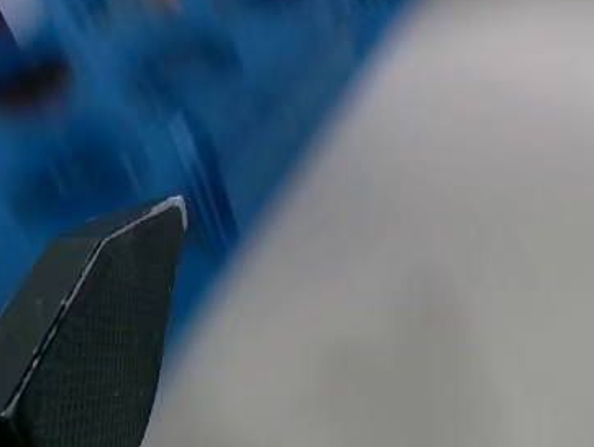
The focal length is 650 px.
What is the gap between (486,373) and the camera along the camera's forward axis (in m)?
0.144

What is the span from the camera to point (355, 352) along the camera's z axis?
0.497 ft

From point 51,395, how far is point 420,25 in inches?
7.51

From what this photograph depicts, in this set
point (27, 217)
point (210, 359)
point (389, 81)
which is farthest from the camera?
point (389, 81)

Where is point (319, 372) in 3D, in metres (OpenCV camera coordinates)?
(0.005, 0.033, 0.149)

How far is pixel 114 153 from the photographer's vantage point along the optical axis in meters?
0.141

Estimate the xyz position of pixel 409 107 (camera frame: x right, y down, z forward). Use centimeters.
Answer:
(3.5, -3.6, 19.8)

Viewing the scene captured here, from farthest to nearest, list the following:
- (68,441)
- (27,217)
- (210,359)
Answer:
(210,359) → (27,217) → (68,441)

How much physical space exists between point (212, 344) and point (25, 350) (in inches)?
3.73

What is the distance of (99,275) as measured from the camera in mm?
74

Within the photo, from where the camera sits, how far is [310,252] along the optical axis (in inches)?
6.69

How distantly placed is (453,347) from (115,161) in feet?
0.280

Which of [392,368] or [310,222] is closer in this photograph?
[392,368]

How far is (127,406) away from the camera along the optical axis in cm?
8.0

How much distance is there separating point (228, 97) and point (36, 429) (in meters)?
0.098

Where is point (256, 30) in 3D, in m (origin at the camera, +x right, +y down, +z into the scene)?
(-0.010, -0.049, 0.163)

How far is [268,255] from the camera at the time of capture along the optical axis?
0.559 feet

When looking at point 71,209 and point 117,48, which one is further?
point 117,48

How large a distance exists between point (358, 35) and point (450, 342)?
0.328 feet

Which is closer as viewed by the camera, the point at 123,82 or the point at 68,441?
the point at 68,441

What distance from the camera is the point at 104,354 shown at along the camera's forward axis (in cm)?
7.4

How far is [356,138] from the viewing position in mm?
193
